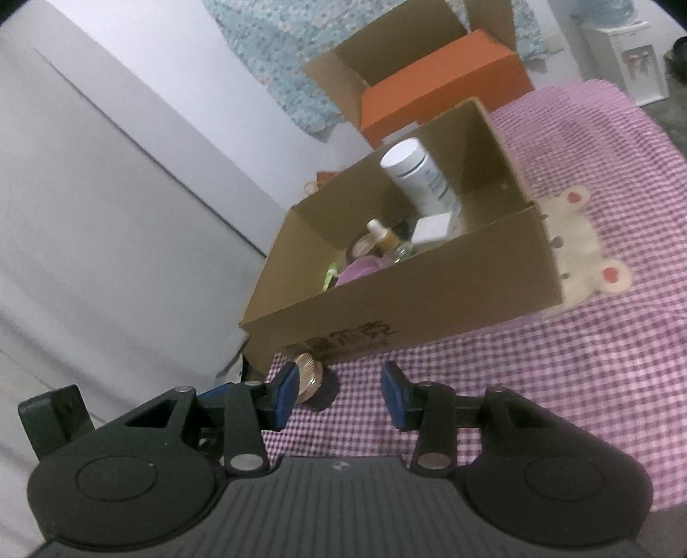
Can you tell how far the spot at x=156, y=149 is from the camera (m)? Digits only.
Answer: 1.018
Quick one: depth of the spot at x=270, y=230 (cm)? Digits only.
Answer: 128.3
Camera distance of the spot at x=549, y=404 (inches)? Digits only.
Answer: 7.3
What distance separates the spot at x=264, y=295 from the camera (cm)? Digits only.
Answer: 37.9
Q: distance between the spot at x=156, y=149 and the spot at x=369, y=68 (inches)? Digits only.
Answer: 33.5
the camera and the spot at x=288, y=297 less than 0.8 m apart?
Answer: Yes.
